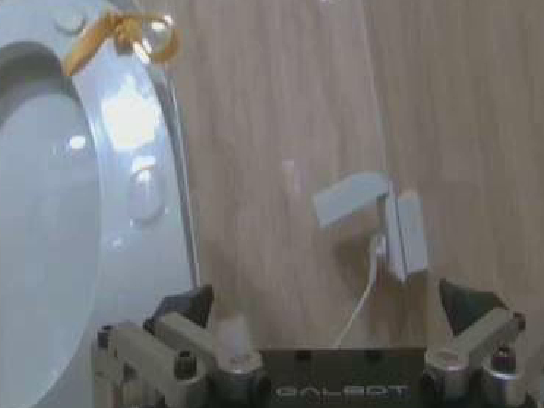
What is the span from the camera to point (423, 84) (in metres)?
0.56

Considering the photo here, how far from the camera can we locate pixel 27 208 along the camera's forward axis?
1.818 feet

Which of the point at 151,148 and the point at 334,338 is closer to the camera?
the point at 151,148

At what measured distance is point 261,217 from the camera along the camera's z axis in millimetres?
820

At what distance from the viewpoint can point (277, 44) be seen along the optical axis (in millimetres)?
832

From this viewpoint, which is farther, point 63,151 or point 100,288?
point 63,151

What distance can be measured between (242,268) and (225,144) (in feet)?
0.53

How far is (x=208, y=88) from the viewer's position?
83.2 cm

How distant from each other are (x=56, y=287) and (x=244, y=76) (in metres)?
0.43

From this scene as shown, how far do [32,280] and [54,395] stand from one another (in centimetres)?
13.3

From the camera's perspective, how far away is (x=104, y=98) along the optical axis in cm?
51.2

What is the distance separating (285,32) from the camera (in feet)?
2.73

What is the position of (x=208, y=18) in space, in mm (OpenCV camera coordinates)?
(-114, -248, 837)

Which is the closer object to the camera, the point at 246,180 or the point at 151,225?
the point at 151,225

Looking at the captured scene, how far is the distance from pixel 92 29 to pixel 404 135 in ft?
1.38

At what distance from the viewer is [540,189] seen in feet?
1.11

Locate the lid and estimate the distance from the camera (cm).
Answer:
(151,110), 49.3 cm

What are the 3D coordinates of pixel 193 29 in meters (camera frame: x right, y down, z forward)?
(-0.139, -0.232, 0.837)
